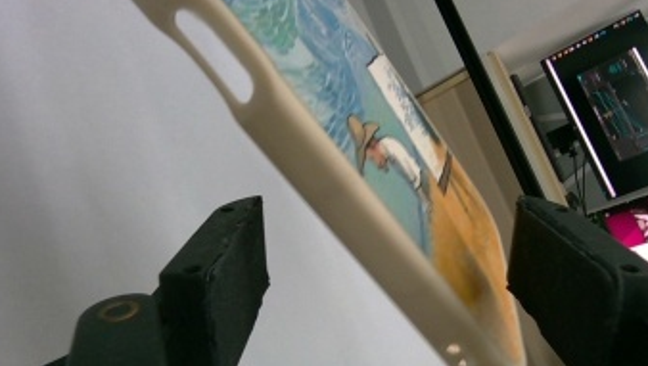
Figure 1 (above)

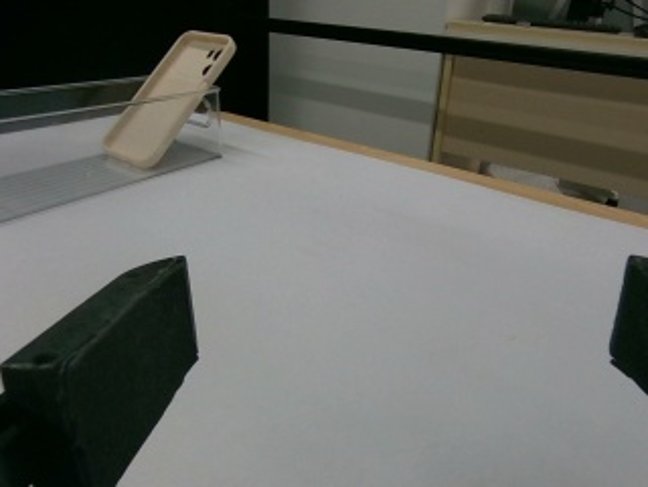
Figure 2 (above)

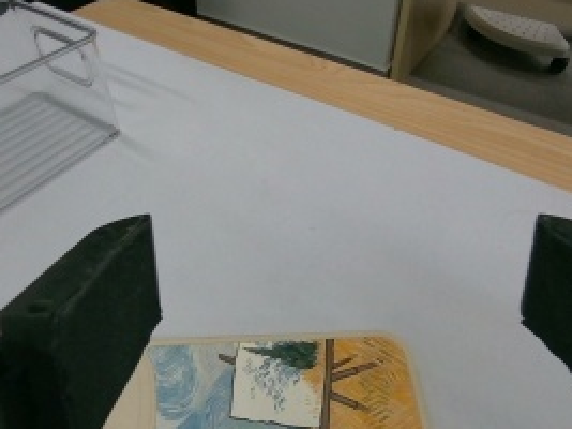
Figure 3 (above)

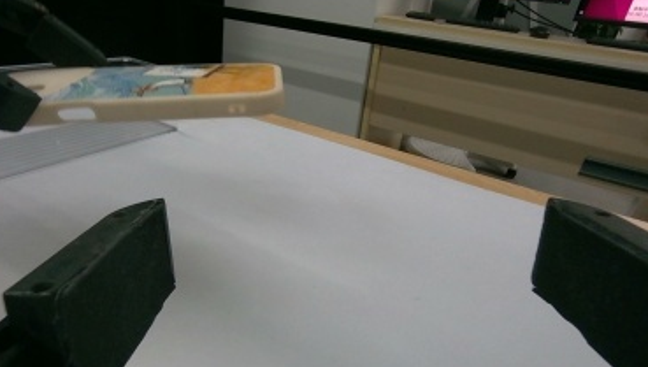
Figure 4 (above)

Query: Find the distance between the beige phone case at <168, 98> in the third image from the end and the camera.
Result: 16.6in
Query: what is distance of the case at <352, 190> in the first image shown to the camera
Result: 3.1in
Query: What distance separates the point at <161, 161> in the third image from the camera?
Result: 12.3in
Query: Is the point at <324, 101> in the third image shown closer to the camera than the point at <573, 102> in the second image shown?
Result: Yes
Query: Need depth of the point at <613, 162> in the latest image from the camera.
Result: 48.9in
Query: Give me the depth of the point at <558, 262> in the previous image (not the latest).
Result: 3.6in
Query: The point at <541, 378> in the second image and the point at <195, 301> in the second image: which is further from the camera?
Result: The point at <195, 301> in the second image
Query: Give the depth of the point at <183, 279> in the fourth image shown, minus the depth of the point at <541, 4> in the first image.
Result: -38.9in
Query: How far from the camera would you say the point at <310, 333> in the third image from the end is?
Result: 9.7in
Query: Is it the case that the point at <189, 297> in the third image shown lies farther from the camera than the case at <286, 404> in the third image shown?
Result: Yes
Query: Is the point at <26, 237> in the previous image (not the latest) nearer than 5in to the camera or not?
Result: No
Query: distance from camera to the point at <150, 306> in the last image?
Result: 3.1in
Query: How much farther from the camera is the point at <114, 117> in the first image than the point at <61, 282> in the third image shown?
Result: 5.7in
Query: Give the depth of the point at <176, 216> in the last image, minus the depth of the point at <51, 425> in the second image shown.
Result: 10.0in
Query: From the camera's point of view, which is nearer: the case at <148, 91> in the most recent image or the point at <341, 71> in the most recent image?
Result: The case at <148, 91> in the most recent image
